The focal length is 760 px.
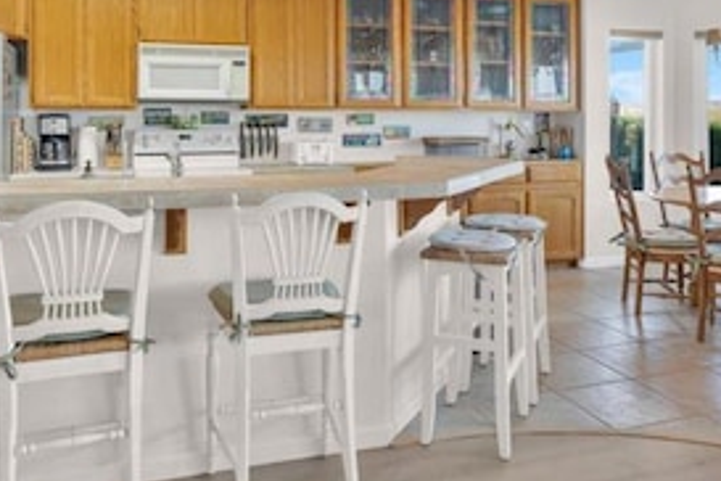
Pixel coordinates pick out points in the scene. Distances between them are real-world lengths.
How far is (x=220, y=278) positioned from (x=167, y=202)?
0.49m

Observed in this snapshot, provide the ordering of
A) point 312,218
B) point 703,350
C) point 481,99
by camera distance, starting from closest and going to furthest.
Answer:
point 312,218
point 703,350
point 481,99

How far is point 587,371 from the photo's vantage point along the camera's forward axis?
387 centimetres

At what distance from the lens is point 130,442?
2232mm

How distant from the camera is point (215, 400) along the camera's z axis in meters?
2.78

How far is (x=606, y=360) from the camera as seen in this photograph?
4.02m

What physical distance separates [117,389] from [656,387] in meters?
2.41

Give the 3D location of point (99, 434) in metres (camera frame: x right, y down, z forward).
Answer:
(-0.77, 0.56, 2.36)

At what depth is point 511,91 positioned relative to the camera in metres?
6.06

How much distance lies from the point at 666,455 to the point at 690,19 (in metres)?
4.70

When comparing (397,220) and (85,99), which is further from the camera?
(85,99)

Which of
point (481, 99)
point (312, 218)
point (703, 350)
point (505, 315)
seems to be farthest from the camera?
point (481, 99)

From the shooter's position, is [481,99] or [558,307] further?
[481,99]

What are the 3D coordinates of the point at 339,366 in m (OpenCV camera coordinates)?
(-0.07, 0.38, 2.48)

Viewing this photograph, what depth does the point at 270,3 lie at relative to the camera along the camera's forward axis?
524cm

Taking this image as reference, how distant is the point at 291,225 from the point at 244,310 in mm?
287

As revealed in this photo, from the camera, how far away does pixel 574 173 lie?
244 inches

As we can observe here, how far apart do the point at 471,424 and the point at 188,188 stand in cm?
158

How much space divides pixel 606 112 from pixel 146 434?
4.88 meters

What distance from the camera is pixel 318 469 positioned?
114 inches

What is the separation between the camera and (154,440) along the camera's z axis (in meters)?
2.78

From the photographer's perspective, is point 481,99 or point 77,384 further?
point 481,99

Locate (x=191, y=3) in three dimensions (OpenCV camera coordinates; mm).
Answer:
(-1154, -1628, 5034)
